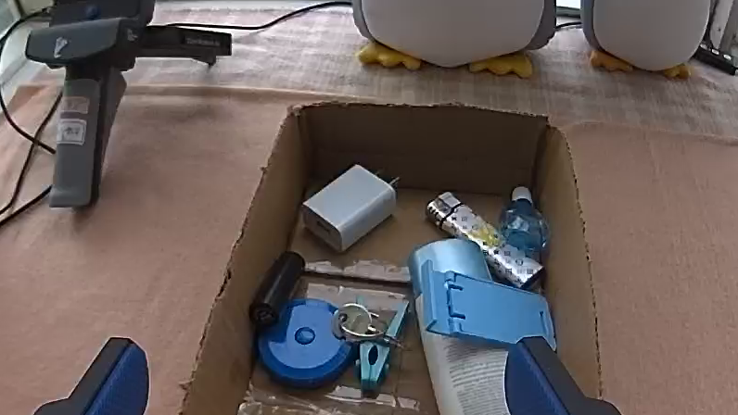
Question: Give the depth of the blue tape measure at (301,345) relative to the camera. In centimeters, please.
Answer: It's roughly 28.8 cm from the lens.

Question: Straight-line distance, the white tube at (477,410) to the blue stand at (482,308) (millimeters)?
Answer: Straight line: 51 mm.

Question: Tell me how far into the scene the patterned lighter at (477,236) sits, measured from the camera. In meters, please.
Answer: Its depth is about 0.326 m.

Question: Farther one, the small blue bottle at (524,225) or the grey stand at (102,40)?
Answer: The grey stand.

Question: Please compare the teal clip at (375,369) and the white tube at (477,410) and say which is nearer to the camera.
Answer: It looks like the white tube is nearer.

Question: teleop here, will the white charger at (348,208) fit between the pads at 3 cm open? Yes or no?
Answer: No

